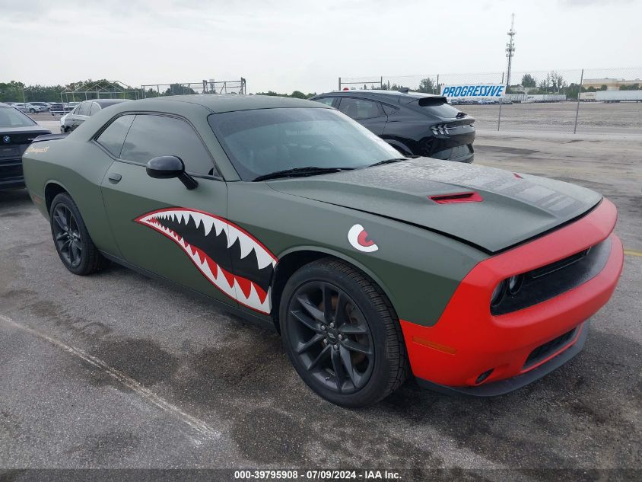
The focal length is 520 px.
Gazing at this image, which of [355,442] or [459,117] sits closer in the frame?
[355,442]

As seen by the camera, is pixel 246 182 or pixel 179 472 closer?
pixel 179 472

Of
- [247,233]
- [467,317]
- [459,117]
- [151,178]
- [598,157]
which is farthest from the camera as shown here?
[598,157]

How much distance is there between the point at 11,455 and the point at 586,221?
2873 mm

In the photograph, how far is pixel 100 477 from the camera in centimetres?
214

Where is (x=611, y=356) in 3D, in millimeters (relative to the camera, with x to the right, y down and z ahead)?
(1699, 675, 3009)

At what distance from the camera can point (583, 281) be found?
2.39 m

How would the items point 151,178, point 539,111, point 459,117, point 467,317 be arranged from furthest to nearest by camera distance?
point 539,111 → point 459,117 → point 151,178 → point 467,317

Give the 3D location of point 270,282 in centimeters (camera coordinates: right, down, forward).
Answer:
(-27, 22, 276)

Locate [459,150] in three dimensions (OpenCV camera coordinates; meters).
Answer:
(1.97, -1.29, 7.36)

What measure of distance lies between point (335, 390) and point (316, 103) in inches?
91.2

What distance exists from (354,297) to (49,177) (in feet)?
11.1

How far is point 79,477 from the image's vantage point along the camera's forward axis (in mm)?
2143

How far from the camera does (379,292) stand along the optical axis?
7.53 feet

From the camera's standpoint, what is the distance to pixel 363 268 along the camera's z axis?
229 centimetres

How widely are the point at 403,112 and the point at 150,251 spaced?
506 cm

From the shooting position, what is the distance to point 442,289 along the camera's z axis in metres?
2.07

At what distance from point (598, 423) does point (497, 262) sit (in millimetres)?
1060

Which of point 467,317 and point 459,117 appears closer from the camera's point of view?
point 467,317

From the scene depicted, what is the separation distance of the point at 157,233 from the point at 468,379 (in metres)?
2.19

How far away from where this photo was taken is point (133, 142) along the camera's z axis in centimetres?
375

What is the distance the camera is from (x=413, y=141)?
726cm

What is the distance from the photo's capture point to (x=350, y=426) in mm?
2443
